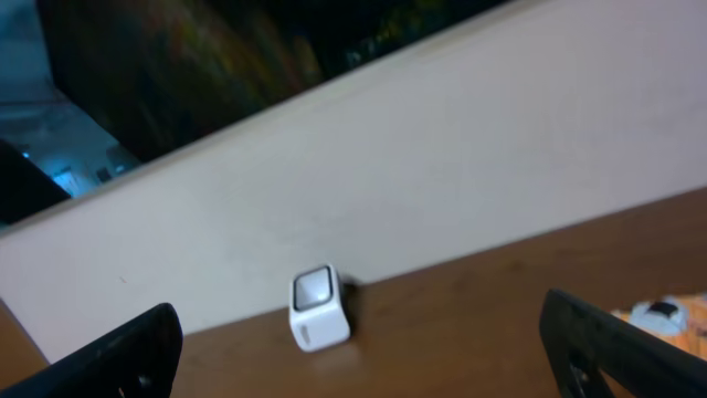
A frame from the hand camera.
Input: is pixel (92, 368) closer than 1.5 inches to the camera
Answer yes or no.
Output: no
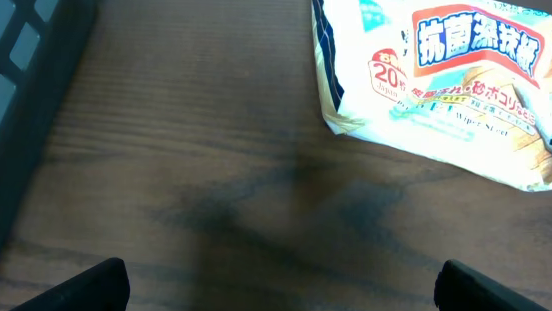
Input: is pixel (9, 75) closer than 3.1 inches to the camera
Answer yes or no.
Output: no
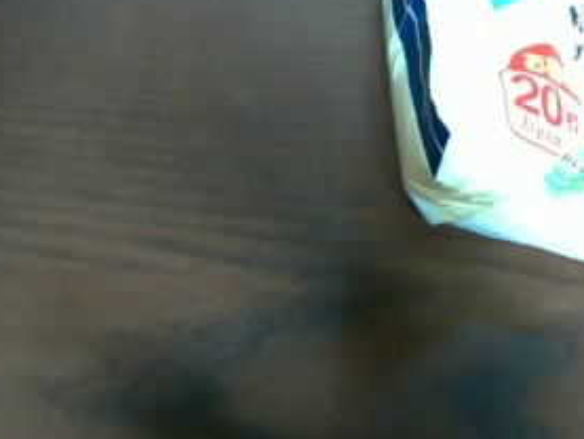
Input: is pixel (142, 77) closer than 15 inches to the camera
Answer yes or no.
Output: yes
